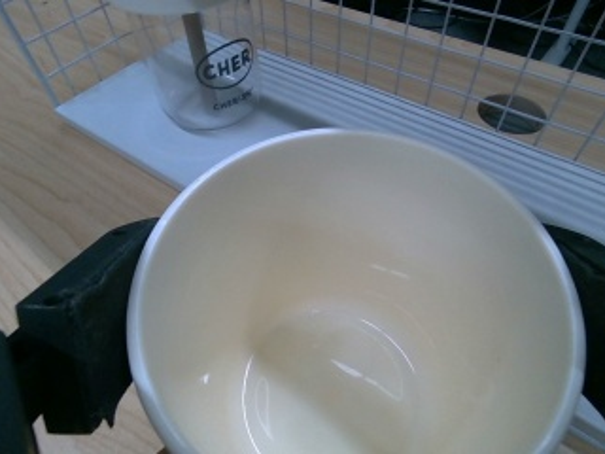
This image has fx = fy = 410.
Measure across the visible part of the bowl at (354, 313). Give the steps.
True size ≈ 8.0 cm
Edges: (131, 292), (573, 292)
Size in the image = 573 - 131 = 442 px
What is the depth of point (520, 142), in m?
0.264
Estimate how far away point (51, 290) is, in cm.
6.5
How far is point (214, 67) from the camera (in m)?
0.238
